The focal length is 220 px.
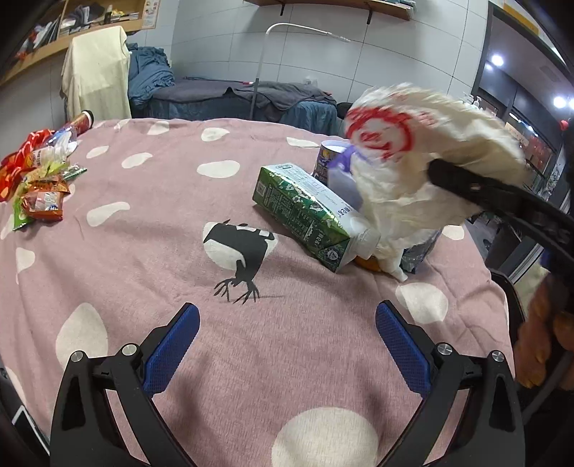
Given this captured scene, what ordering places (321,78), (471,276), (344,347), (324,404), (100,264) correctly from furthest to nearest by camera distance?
(321,78), (471,276), (100,264), (344,347), (324,404)

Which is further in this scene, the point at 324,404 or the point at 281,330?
the point at 281,330

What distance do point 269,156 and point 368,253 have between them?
0.255 metres

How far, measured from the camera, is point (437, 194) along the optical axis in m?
0.108

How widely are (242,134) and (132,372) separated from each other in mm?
473

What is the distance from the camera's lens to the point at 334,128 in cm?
121.7

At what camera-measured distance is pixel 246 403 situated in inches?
4.13

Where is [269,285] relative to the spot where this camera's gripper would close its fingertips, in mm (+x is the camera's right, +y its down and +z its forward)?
(-15, 1, 46)

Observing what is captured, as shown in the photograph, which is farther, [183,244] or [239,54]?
[239,54]

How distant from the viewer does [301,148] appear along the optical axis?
391 mm

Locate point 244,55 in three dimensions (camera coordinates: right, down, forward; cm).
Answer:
(-37.4, -158.6, 135.4)

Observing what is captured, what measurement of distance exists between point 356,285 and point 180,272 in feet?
0.504

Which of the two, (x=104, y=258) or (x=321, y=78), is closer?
(x=104, y=258)

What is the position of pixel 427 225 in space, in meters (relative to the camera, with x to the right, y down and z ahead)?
(0.096, -0.011, 0.129)

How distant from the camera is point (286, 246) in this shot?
0.641 ft

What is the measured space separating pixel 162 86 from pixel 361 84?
4.816 ft

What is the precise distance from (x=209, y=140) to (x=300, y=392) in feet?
1.528

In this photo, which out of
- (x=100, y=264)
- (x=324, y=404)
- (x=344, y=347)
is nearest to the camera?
(x=324, y=404)

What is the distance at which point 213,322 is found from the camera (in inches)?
5.73

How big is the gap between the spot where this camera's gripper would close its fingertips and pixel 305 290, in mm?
47

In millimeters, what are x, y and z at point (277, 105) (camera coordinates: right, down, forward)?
(-45, -585, 822)

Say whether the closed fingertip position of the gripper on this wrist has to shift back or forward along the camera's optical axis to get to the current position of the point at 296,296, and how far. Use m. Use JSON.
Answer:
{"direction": "forward", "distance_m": 0.040}

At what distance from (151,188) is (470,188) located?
0.358m

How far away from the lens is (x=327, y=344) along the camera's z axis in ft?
0.464

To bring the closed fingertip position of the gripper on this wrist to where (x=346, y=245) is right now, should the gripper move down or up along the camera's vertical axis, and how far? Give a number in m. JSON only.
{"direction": "up", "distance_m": 0.032}

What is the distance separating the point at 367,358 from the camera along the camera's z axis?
134 millimetres

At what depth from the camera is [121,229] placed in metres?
0.194
